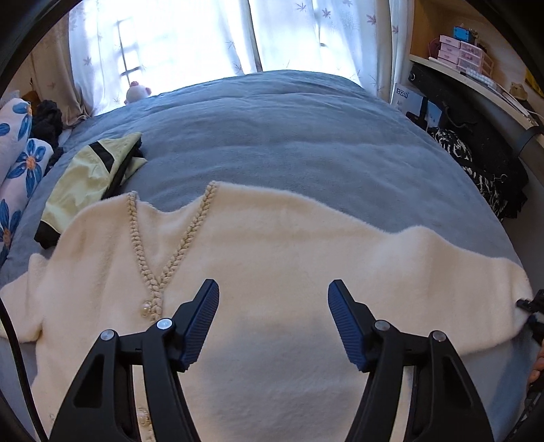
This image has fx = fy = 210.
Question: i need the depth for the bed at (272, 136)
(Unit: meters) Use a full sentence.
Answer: From where the picture was taken, the bed at (272, 136) is about 0.428m away.

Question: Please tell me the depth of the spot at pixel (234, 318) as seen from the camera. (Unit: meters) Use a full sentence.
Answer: In camera coordinates, the spot at pixel (234, 318) has a depth of 0.199m.

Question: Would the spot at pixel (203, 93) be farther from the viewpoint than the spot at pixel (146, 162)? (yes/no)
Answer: Yes.

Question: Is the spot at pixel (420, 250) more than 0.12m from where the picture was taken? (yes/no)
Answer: Yes.

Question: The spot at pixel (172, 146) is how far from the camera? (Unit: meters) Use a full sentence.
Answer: Measured from the camera, the spot at pixel (172, 146) is 0.423m away.

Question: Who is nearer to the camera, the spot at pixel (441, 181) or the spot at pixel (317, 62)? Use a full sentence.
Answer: Looking at the spot at pixel (441, 181) and the spot at pixel (317, 62), what sits nearer the lens is the spot at pixel (441, 181).

